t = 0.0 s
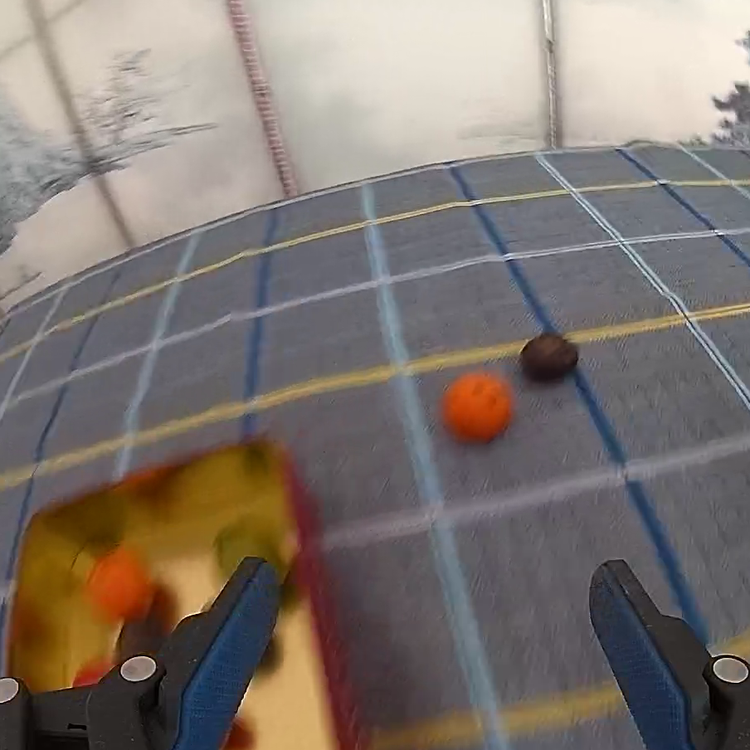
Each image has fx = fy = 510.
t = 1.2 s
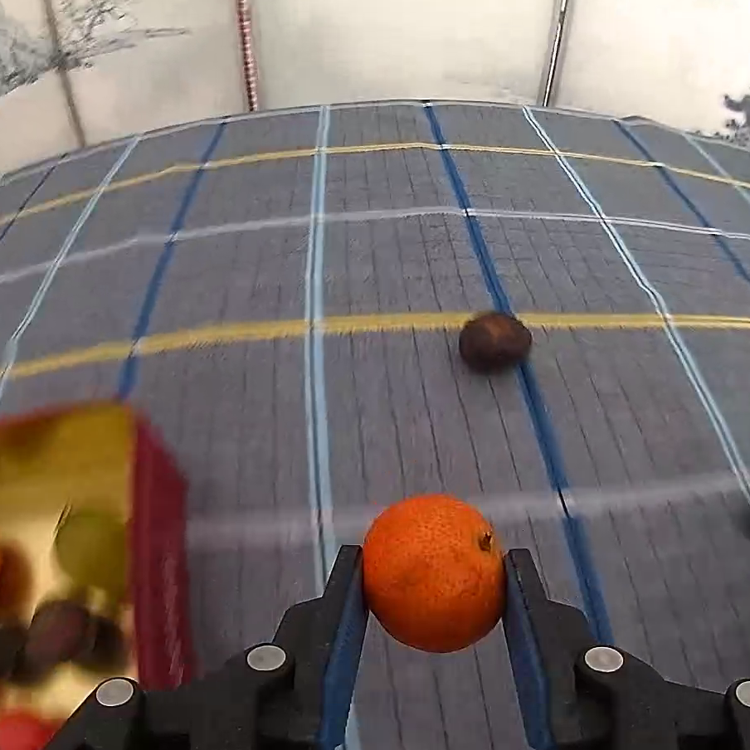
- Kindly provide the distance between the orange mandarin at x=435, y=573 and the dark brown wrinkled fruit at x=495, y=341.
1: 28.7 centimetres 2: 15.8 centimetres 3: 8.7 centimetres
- 2
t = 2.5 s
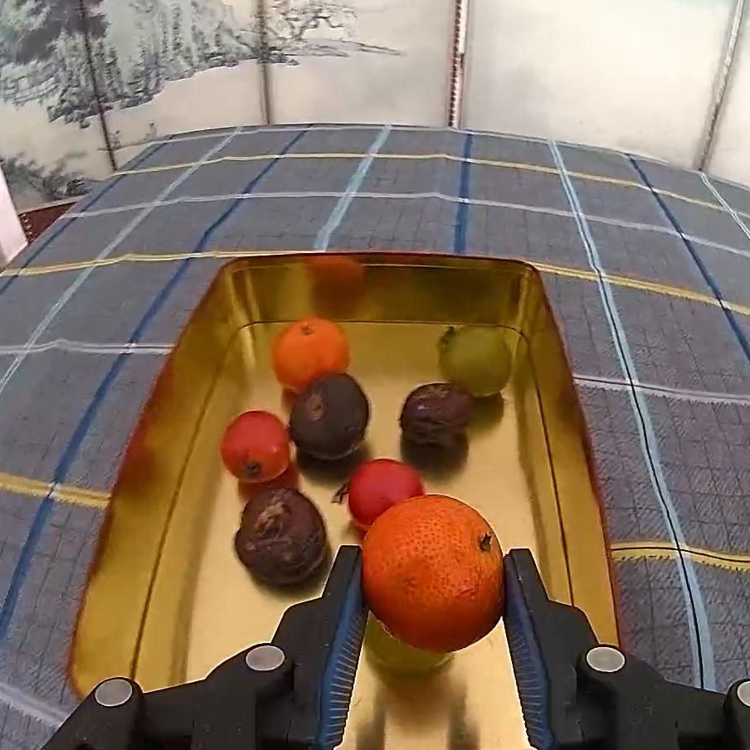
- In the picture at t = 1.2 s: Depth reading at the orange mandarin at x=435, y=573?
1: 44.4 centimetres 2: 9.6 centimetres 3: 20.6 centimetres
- 2
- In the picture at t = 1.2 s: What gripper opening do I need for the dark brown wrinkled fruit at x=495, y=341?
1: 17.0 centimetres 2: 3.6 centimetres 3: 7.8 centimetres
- 2
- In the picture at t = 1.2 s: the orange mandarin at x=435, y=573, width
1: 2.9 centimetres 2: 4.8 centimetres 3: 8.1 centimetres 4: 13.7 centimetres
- 1
